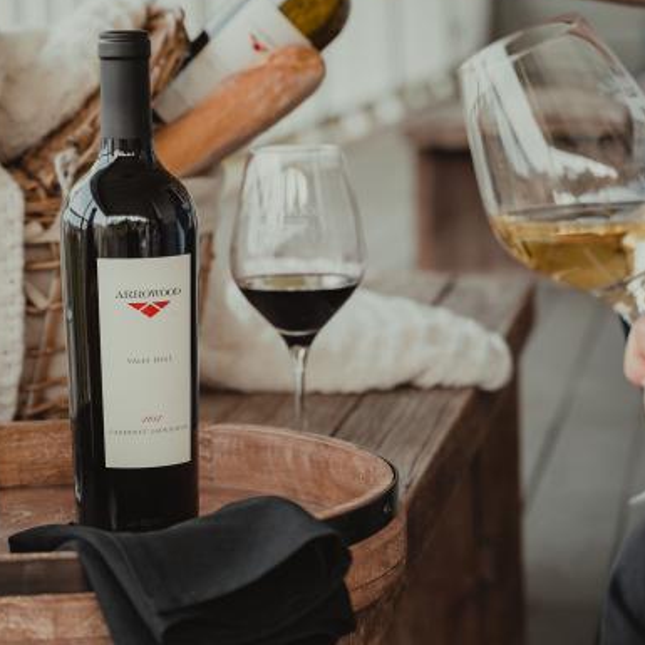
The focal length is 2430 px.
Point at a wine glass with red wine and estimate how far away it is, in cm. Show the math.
Position in the image: (299, 243)
Edge pixels: (295, 146), (299, 424)
Apparent size = sqrt((299 - 295)**2 + (424 - 146)**2) = 278 px
Real size ~ 19.5 cm
Distance from the camera = focal length * real size / apparent size = 2430 * 19.5 / 278 = 170.4 cm
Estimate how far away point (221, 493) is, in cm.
161.7
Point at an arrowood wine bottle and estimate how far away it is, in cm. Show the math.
Position in the image: (129, 315)
Edge pixels: (123, 30), (136, 530)
Apparent size = sqrt((136 - 123)**2 + (530 - 30)**2) = 500 px
Real size ~ 30.4 cm
Distance from the camera = focal length * real size / apparent size = 2430 * 30.4 / 500 = 147.7 cm
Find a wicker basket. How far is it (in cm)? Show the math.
Position in the image: (44, 225)
Edge pixels: (17, 416), (151, 4)
Apparent size = sqrt((151 - 17)**2 + (416 - 4)**2) = 433 px
Real size ~ 32.6 cm
Distance from the camera = focal length * real size / apparent size = 2430 * 32.6 / 433 = 183.0 cm
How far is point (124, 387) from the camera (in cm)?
147.7
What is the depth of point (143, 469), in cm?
149.2
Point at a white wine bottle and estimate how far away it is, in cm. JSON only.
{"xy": [288, 2], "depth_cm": 205.9}
